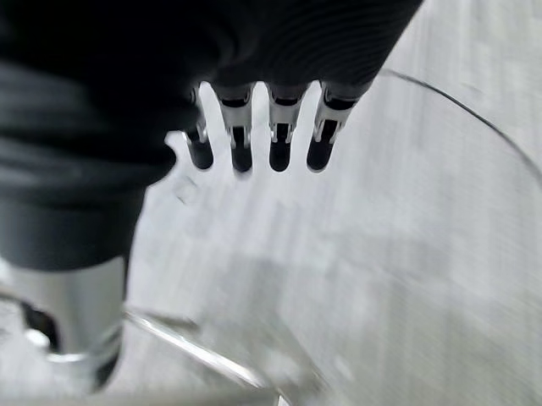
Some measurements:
(1) Answer this for the image: the spot at pixel (141, 200) closer to the camera than the spot at pixel (74, 90)? (Y/N)
Solution: N
(2) the depth at the spot at pixel (63, 280) in mm?
Solution: ~83 mm
(3) What's the z-distance of the spot at pixel (173, 86) from the camera in mm?
Solution: ~65 mm
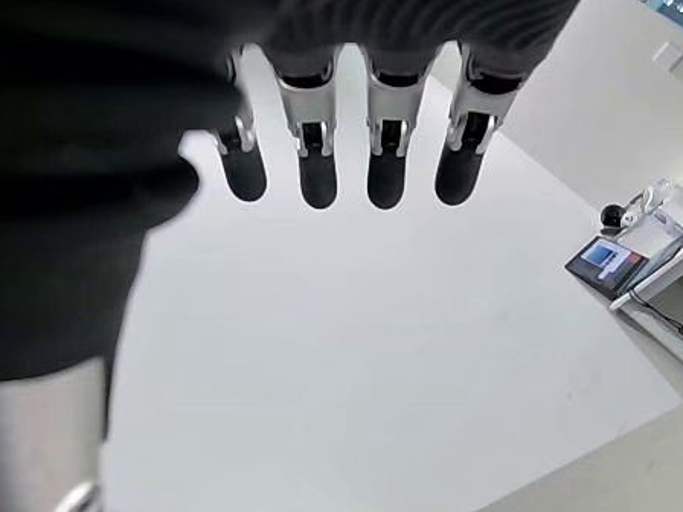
(4) Answer this for the image: the spot at pixel (166, 285) closer to the camera than the spot at pixel (404, 23)? (Y/N)
Solution: N
(5) the depth at the spot at pixel (477, 320) in mm?
Solution: ~1057 mm
(6) What's the z-distance of the spot at pixel (482, 304) from the camera in mm?
Solution: ~1101 mm
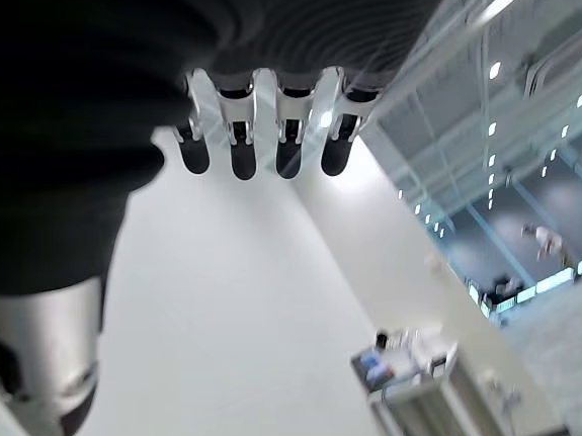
(7) Answer this for the image: the spot at pixel (188, 160) closer to the camera than the spot at pixel (258, 359)? (Y/N)
Solution: Y
(8) the depth at the spot at pixel (461, 421) in mm?
Solution: ~1258 mm
(9) What's the z-distance of the spot at pixel (279, 88) from the camera in mm?
Solution: ~133 mm
